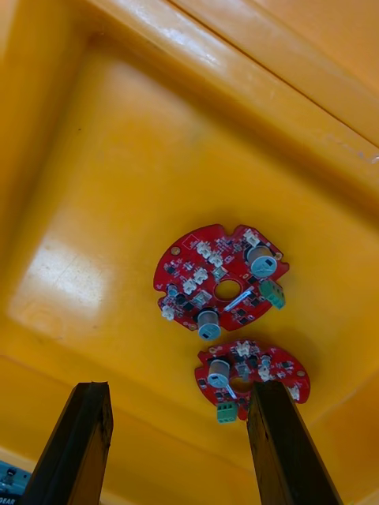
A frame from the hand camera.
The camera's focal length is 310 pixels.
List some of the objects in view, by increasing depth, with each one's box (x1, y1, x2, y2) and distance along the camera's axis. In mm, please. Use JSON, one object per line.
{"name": "red circuit board", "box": [153, 224, 289, 331], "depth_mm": 209}
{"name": "red circuit board", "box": [194, 340, 310, 421], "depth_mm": 241}

